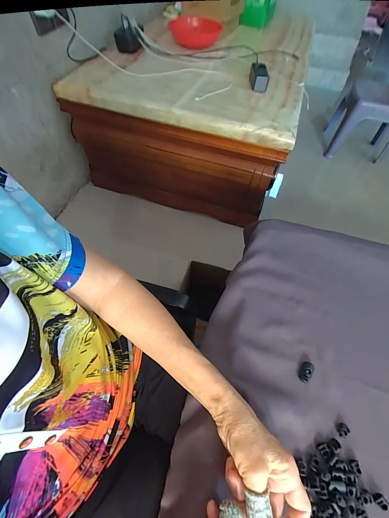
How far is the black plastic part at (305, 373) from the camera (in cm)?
33.3
